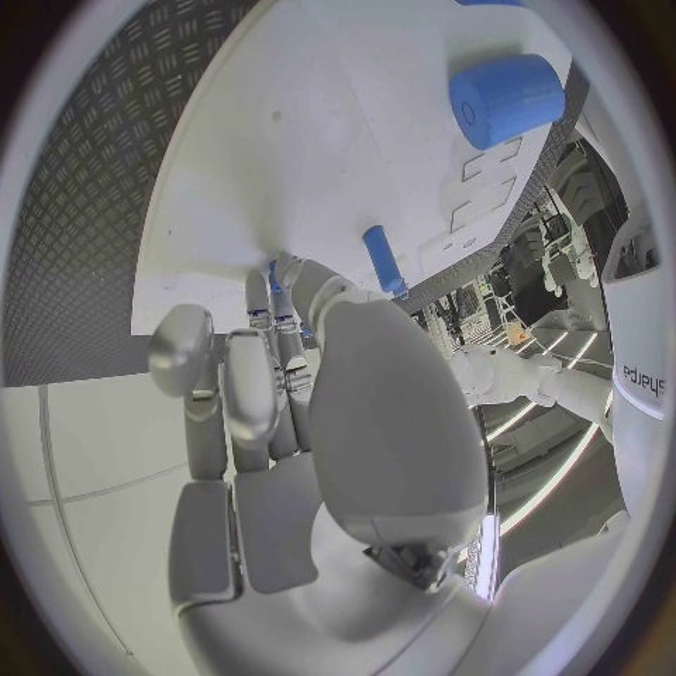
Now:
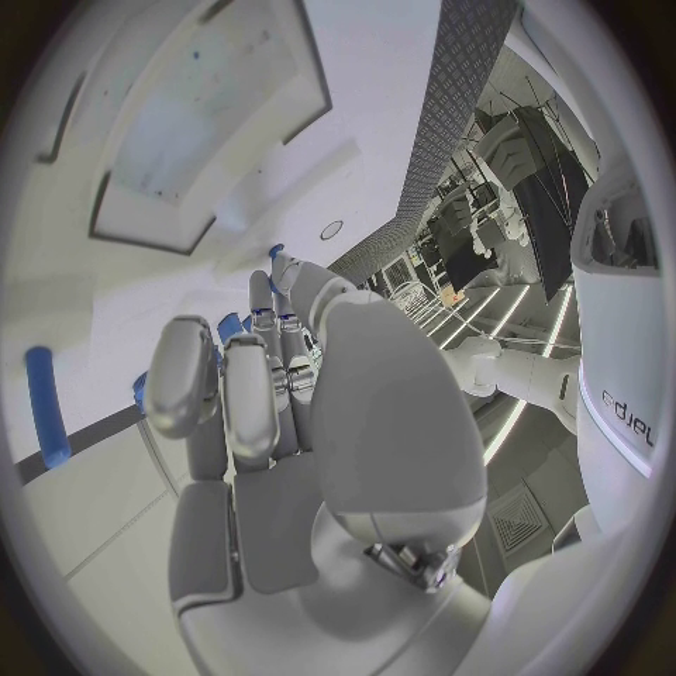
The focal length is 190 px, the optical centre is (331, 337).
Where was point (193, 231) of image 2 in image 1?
[459, 224]
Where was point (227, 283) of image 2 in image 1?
[423, 255]
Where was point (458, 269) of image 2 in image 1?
[527, 305]
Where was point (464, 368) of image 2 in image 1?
[531, 376]
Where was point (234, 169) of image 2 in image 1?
[478, 211]
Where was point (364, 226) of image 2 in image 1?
[480, 244]
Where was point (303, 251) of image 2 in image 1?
[454, 251]
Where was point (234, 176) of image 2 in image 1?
[477, 213]
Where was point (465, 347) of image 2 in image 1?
[533, 358]
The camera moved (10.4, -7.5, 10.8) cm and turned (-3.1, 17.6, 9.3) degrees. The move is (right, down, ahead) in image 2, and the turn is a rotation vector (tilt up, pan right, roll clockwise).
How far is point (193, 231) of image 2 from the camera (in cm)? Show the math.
Same point in image 1: (459, 224)
Lens distortion: too large to triangulate
Estimated depth ≈ 5.2 cm
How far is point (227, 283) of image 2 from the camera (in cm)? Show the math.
Same point in image 1: (423, 255)
Lens distortion: too large to triangulate
Estimated depth ≈ 12.0 cm
